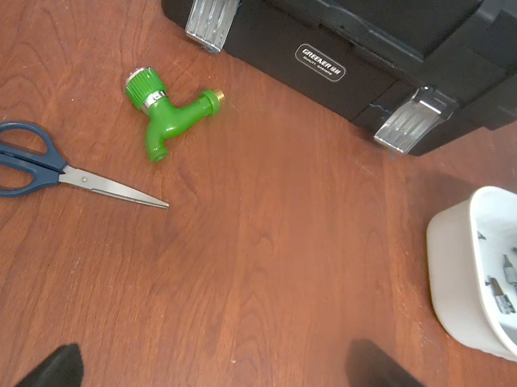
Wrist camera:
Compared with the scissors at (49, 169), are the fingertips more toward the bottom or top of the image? bottom
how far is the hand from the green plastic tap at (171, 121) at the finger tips 22.6 centimetres
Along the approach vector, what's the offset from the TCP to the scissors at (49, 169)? 17.5 centimetres
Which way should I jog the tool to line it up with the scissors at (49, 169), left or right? left
